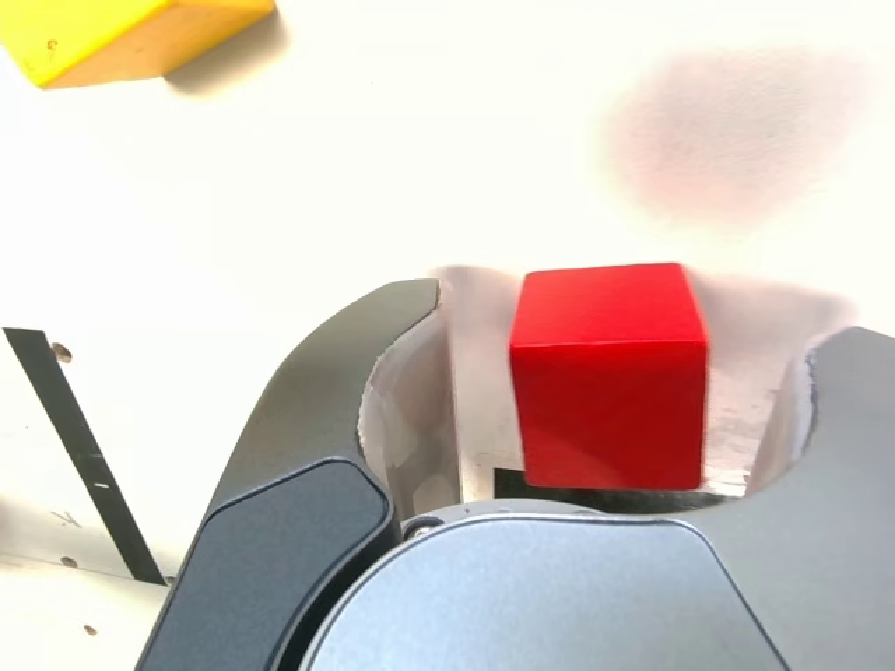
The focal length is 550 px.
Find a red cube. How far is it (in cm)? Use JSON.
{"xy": [607, 343], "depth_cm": 11.0}
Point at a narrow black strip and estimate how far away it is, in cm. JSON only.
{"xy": [32, 350], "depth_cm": 21.3}
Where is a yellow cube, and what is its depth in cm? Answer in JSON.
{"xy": [66, 42], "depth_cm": 10.6}
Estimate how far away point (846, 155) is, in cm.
12.0
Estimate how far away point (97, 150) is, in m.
0.162
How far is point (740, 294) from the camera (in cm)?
14.0
